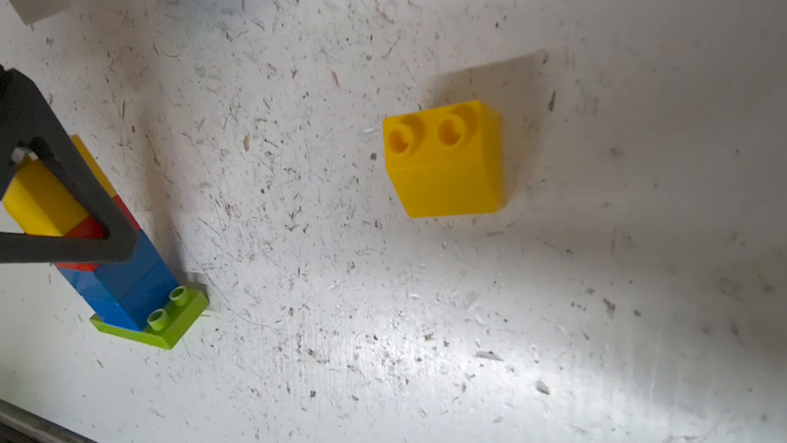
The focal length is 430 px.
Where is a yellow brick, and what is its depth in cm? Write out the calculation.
Location: (441, 143)
Endpoints: (440, 107), (447, 215)
Size in the image = sqrt((447 - 440)^2 + (215 - 107)^2) = 108 px
Real size: about 3.4 cm
Depth = focal length * real size / size in the image = 430 * 3.4 / 108 = 13.5 cm
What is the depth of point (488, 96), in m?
0.149
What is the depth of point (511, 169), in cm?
15.0
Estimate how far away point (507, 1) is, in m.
0.142
